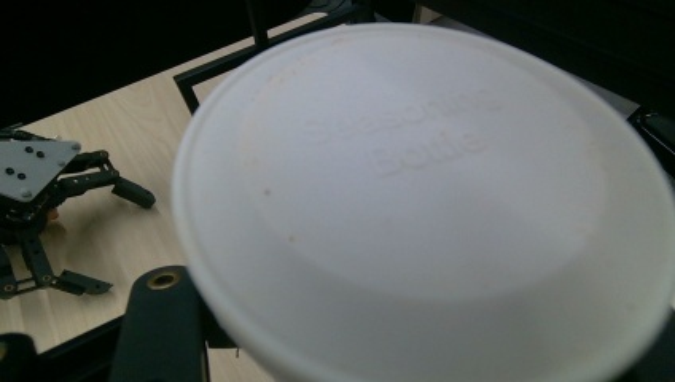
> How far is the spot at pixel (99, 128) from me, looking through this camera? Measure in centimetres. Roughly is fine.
about 45cm
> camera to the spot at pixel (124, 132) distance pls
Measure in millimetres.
about 445mm
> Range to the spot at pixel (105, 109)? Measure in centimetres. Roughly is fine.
about 47cm
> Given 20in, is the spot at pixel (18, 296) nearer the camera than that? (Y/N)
Y
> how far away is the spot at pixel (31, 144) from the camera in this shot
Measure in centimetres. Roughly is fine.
about 25cm
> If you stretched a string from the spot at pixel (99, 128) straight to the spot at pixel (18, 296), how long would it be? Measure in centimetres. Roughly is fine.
about 23cm
